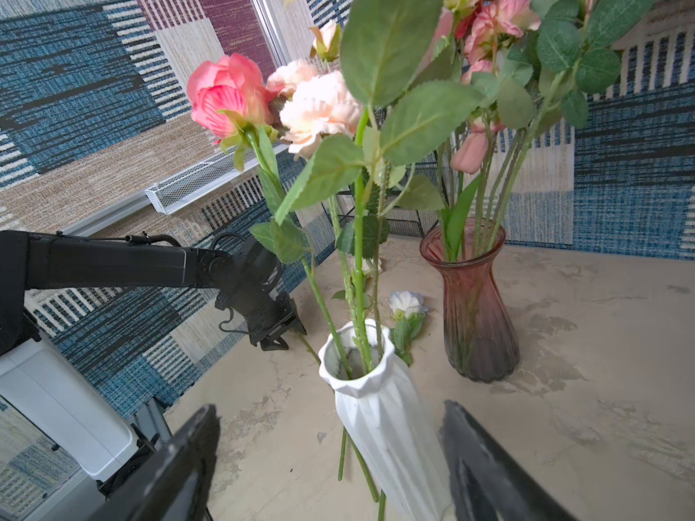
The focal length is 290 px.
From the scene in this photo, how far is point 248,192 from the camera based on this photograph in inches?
31.55

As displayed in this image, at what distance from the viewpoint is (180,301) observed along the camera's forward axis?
0.714 metres

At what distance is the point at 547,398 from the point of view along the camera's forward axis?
1.336 ft

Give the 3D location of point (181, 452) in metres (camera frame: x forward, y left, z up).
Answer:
(0.071, 0.042, -0.045)

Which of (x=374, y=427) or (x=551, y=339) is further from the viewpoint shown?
(x=551, y=339)

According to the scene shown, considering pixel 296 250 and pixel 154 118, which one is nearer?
pixel 296 250

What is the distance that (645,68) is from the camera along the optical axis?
436mm

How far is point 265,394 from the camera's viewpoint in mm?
580

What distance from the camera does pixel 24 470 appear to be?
546mm

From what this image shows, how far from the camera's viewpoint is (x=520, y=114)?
12.43 inches

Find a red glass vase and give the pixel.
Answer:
(475, 316)

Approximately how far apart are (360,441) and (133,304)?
0.631m

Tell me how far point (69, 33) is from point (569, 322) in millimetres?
994

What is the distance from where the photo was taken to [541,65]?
300mm

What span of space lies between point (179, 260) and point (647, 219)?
2.482 feet

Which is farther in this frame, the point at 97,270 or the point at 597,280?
the point at 597,280

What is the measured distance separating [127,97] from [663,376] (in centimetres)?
98.5

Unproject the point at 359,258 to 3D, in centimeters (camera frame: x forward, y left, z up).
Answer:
(20.8, -0.8, 0.1)
